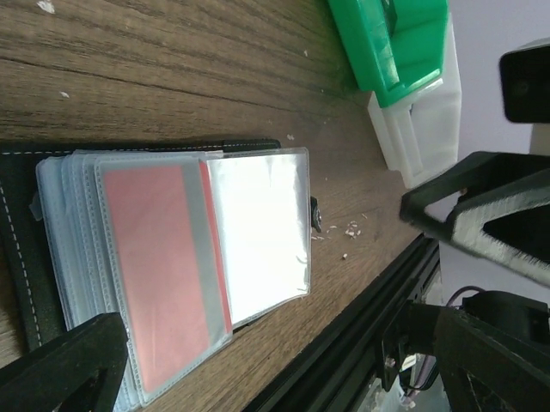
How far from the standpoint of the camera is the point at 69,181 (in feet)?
0.359

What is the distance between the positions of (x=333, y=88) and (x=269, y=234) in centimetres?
18.5

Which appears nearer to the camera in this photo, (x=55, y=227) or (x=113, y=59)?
(x=55, y=227)

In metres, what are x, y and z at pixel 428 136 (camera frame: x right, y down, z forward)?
(0.199, -0.096, 0.445)

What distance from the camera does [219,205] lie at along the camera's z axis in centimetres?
16.7

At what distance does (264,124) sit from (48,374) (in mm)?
182

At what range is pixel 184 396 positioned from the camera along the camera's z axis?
160mm

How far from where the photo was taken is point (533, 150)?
208mm

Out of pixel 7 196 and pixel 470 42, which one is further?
pixel 470 42

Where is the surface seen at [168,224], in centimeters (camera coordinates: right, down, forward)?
(-4.5, 0.6, 13.9)

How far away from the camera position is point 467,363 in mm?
78

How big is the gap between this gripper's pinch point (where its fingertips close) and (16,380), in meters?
0.059

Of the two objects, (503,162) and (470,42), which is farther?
(470,42)

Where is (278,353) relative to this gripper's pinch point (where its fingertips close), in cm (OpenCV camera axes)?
(-0.1, 6.2, 12.9)

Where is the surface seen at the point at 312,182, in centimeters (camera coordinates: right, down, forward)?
(2.7, -2.1, 27.1)

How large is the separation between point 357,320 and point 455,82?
1.151 ft

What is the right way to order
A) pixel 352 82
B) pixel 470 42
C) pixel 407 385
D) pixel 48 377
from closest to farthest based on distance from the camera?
pixel 48 377 < pixel 352 82 < pixel 407 385 < pixel 470 42

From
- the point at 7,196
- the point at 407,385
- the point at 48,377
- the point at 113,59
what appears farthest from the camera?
the point at 407,385

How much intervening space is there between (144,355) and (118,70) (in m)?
0.115

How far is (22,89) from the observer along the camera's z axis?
0.111 meters

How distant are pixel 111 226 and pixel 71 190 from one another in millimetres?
17

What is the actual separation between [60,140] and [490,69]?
2.325 feet

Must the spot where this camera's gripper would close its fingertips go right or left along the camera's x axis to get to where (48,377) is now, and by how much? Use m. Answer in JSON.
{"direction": "left", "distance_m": 0.045}

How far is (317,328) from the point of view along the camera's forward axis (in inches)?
10.56

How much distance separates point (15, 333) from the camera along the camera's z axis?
0.345 feet

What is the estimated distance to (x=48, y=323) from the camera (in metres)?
0.108

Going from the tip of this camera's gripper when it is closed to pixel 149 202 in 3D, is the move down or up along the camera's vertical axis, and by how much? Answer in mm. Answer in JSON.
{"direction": "up", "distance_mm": 37}
